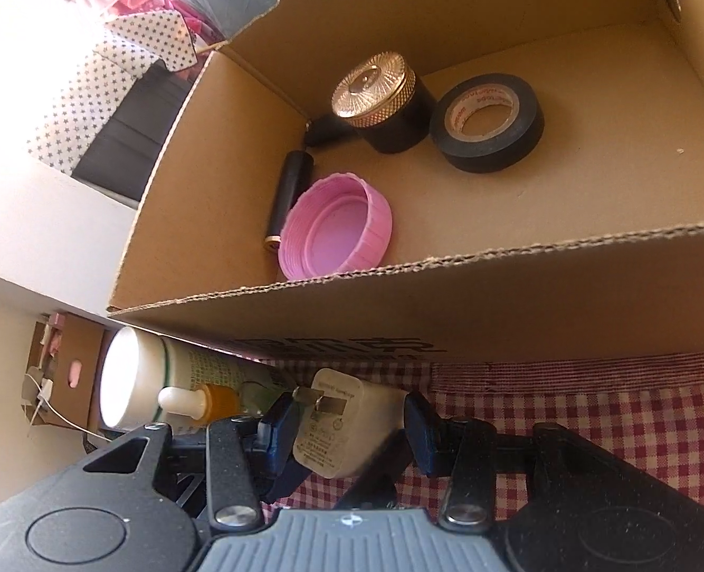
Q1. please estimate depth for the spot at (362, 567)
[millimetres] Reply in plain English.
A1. The spot at (362, 567) is at a depth of 45 mm.

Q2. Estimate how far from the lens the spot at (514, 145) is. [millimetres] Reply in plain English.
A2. The spot at (514, 145) lies at roughly 177 mm from the camera.

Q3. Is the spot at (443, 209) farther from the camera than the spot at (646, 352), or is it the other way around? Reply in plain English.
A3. Of the pair the spot at (443, 209) and the spot at (646, 352), the one farther out is the spot at (443, 209).

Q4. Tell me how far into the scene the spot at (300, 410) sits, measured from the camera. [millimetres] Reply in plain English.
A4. Measured from the camera, the spot at (300, 410) is 137 mm away.

